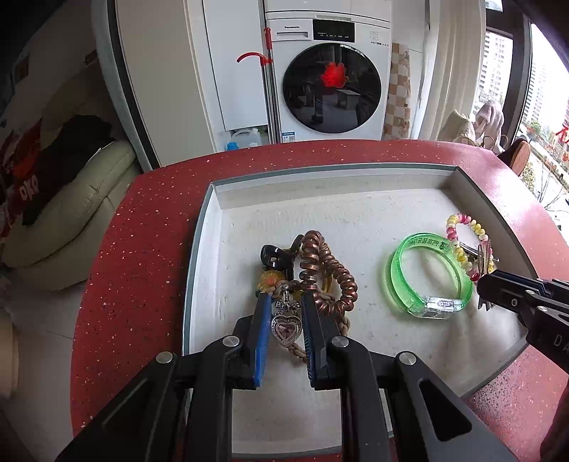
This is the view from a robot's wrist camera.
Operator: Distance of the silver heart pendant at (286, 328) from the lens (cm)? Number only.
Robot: 12.5
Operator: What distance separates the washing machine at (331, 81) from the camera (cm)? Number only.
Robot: 82.1
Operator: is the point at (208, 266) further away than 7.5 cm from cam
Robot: yes
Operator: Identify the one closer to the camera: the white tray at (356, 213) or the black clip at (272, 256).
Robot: black clip
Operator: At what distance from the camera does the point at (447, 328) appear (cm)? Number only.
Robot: 12.3
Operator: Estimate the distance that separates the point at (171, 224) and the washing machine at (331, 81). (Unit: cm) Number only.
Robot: 101.5
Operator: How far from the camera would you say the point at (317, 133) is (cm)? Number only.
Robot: 104.0
